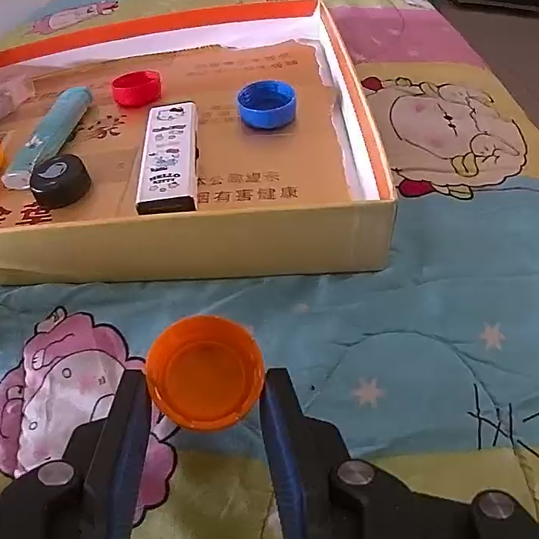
Compute the depth of the orange cap near (205, 363) in camera coordinates. (Unit: cm) A rough figure will do. Use a full sentence.
The image puts the orange cap near (205, 363) at a depth of 12cm.
Can the hand, opened 6.9cm, get around the orange cap near (205, 363)? Write 1 for yes and 0 for no.
1
